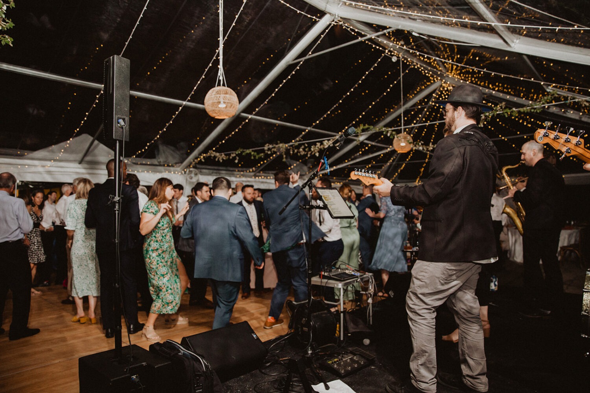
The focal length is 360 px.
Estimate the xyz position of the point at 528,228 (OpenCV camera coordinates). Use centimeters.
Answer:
(257, 36, 394)

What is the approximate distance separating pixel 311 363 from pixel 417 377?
0.75 metres

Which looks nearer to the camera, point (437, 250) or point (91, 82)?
point (437, 250)

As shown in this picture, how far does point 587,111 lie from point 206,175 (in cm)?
749

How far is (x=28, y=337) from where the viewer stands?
3.55 meters

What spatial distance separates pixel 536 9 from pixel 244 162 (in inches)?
280

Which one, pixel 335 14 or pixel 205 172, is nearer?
pixel 335 14

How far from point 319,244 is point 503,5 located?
10.1ft

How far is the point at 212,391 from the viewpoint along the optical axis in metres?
2.08

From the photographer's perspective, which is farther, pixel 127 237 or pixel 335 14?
pixel 335 14

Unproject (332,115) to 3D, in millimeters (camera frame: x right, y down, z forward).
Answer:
(853, -1836, 8148)

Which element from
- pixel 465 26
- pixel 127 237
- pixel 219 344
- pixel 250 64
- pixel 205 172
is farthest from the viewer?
pixel 205 172

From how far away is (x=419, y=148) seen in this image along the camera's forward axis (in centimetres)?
938

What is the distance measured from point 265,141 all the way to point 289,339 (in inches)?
232

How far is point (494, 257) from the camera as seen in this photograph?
215cm

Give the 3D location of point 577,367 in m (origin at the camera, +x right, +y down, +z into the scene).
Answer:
(2.12, 1.28, 2.70)

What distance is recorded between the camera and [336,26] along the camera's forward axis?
229 inches

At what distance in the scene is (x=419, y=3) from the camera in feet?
13.1

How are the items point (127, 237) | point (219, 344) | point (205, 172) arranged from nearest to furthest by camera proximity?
point (219, 344), point (127, 237), point (205, 172)

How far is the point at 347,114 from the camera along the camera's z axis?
8.32m

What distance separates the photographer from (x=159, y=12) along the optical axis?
192 inches

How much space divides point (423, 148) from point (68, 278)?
8.30 metres

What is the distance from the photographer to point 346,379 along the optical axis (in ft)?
8.36
